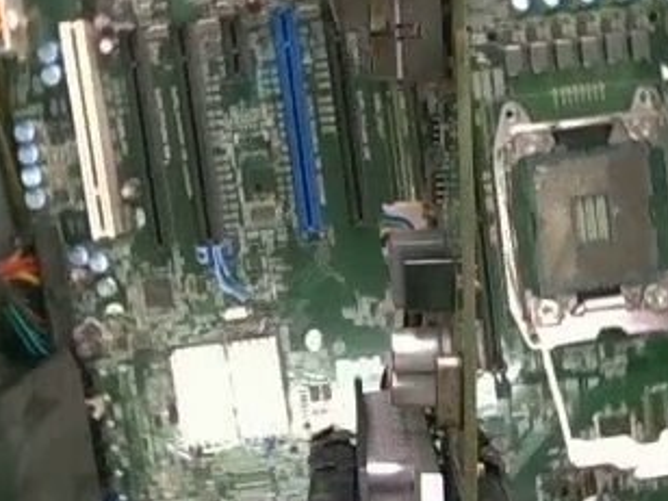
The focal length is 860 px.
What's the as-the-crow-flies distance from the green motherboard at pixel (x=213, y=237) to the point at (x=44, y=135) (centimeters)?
Best guess: 8.0 centimetres.

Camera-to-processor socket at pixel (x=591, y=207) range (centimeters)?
Roughly 34.9 centimetres from the viewpoint.

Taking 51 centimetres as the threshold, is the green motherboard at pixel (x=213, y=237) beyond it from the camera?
No

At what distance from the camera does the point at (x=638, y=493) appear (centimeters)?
It's about 36.8 centimetres away.

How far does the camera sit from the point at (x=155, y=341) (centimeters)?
Around 36.1 centimetres.

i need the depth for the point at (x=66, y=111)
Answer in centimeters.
It's about 34.4 centimetres away.

